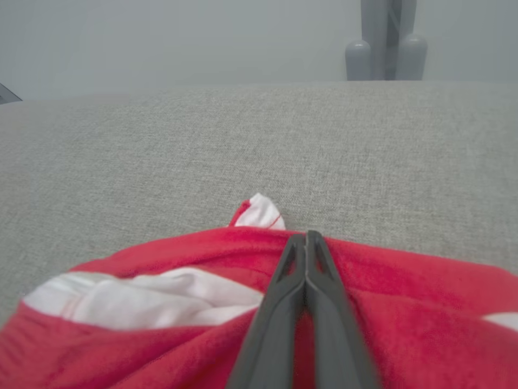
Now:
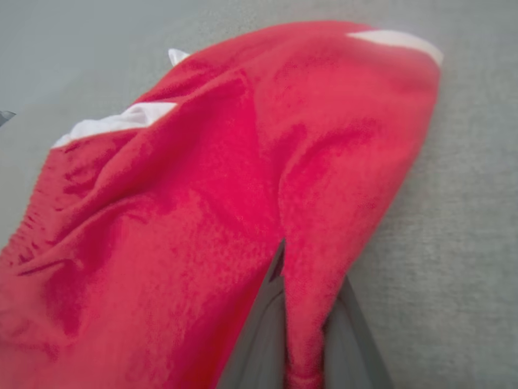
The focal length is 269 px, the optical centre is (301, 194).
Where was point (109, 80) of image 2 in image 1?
[177, 152]
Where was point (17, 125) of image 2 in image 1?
[28, 150]
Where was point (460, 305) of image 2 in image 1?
out of view
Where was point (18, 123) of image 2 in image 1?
[31, 148]
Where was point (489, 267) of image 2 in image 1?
out of view
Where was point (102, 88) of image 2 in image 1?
[166, 159]
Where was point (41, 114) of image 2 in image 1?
[68, 152]
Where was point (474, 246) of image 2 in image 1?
out of view
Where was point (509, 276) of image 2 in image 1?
out of view
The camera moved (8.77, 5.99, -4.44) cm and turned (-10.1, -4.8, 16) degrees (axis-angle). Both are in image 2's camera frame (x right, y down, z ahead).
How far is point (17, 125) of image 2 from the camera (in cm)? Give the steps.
Same point in image 1: (28, 150)
Lens distortion: too large to triangulate
Depth by eye ≈ 26.9 cm
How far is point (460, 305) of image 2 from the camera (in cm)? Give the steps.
Same point in image 1: out of view, so can't triangulate
Depth by eye ≈ 8.5 cm
